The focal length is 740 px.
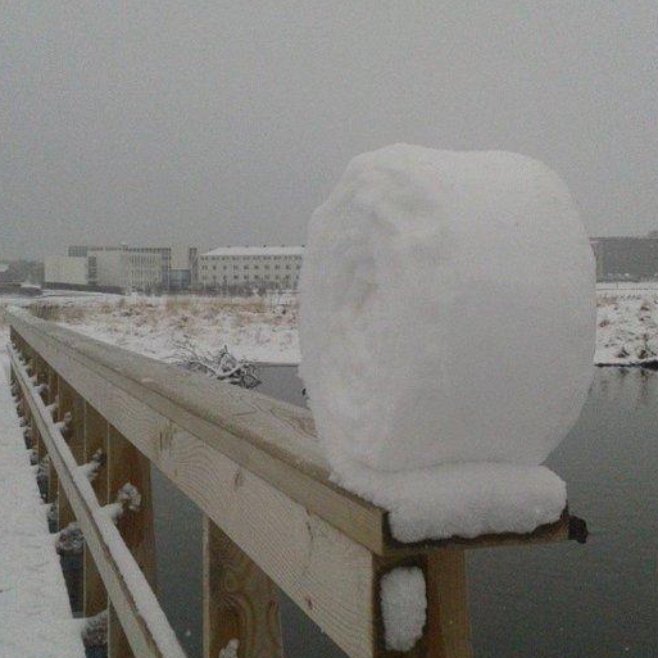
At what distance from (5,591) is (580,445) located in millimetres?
7425

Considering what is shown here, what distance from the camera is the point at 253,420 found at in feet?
4.33

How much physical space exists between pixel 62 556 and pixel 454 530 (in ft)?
12.6

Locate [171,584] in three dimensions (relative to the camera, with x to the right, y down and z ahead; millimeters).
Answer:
(-1207, 1950, 5681)

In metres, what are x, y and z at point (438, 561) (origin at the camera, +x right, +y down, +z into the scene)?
(0.12, 0.25, 0.81)

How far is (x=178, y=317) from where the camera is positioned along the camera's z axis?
29982 millimetres

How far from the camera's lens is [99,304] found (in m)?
38.5

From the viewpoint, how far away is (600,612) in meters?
5.34

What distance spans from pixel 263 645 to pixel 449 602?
78 cm

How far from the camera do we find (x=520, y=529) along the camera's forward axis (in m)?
0.75

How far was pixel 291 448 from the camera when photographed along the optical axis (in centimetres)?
105

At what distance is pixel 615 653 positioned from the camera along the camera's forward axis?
4954 mm

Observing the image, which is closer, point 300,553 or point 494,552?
point 300,553

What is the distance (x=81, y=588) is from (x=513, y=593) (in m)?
3.22

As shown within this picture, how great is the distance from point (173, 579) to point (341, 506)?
17.7 feet

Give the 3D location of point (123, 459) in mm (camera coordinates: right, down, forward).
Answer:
(-764, 487, 2749)

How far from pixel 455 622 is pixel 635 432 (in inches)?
400

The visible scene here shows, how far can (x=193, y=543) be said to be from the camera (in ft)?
21.1

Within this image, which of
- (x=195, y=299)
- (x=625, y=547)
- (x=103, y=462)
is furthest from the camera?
(x=195, y=299)

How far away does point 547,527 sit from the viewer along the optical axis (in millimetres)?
763

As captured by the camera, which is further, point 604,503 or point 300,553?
point 604,503

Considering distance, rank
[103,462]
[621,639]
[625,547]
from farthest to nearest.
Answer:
[625,547] → [621,639] → [103,462]

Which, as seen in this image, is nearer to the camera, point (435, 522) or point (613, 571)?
point (435, 522)
